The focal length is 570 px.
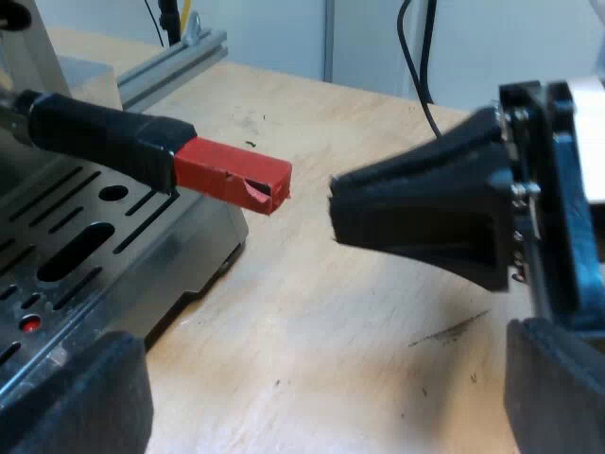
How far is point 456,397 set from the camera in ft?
1.08

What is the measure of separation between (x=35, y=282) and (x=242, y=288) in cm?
13.1

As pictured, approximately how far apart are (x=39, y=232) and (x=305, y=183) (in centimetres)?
22.3

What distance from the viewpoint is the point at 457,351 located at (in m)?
0.35

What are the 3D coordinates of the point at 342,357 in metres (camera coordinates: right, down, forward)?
(0.020, 0.071, 0.350)

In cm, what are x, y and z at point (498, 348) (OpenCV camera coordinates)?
(11.7, 6.7, 35.8)

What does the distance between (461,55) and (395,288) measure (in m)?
1.05

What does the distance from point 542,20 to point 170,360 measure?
3.721ft

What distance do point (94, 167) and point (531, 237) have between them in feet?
1.03

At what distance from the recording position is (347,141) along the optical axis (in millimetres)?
556

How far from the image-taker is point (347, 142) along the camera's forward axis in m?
0.56

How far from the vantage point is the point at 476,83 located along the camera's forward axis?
52.16 inches

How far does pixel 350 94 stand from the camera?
0.64m

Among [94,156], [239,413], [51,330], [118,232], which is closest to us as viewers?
[94,156]

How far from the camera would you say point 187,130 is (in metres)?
0.24

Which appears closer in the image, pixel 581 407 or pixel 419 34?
pixel 581 407

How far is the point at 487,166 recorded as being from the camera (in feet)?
0.65

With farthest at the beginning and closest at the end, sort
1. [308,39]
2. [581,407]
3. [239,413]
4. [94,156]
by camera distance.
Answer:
[308,39]
[239,413]
[94,156]
[581,407]

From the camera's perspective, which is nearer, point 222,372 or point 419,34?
point 222,372

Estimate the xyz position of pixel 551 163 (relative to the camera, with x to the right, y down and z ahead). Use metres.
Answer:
(0.079, -0.025, 0.188)

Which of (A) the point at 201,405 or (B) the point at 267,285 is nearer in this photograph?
(A) the point at 201,405

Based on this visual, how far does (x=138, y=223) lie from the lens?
35.6 cm

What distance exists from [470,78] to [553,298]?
125.5cm
